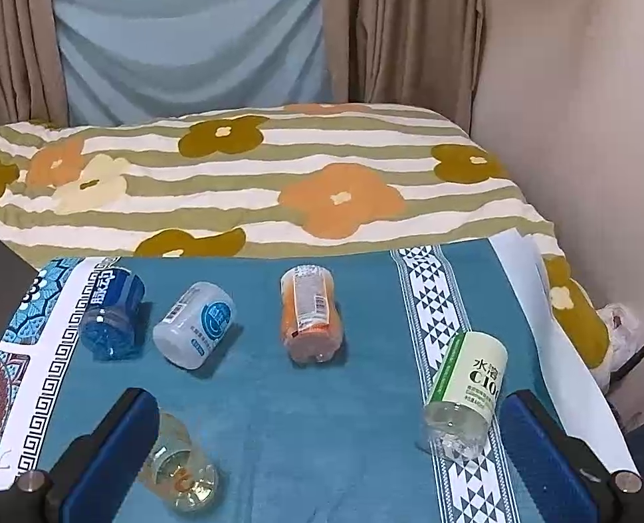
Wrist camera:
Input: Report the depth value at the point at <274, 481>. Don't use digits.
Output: three hundred nine millimetres
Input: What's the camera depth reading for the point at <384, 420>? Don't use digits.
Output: three hundred fifty-one millimetres
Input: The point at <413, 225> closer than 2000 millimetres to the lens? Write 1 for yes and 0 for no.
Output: 1
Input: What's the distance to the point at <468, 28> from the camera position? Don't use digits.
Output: one thousand two hundred eighteen millimetres
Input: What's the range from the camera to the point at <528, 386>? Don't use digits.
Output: three hundred sixty-five millimetres
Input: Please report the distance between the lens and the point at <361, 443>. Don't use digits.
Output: three hundred thirty-four millimetres
